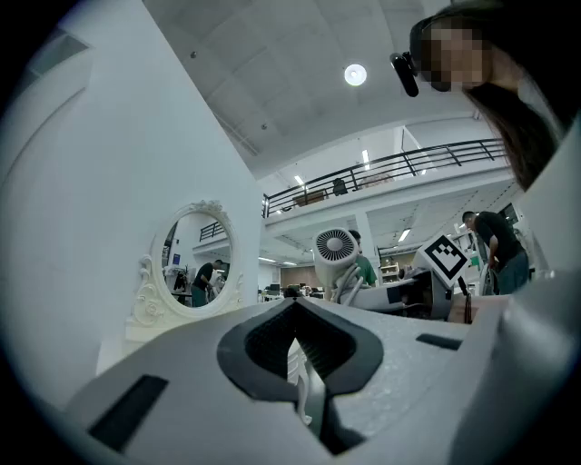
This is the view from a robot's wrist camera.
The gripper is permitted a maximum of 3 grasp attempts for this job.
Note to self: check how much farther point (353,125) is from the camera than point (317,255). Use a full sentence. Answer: The additional distance from the camera to point (353,125), beyond point (317,255), is 3.06 metres.
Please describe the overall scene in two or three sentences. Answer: The image is a wide-angle view from a gripper, whose dark jaws appear in the foreground, inside a bright, high-ceilinged room with an upper level behind a railing. An ornate white oval mirror stands on the left, and a pale device with a round grille is visible near the centre. Several people are present, including one close to the camera at the upper right whose face is pixelated.
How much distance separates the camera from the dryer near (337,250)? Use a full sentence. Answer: In camera coordinates, the dryer near (337,250) has a depth of 0.19 metres.
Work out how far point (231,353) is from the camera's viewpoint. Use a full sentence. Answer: Point (231,353) appears at a camera distance of 0.04 metres.
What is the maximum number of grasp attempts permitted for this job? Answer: The gripper is permitted a maximum of 3 grasp attempts.
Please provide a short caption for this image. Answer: Gripper's view of a bright indoor workspace
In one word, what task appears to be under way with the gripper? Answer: Manipulation
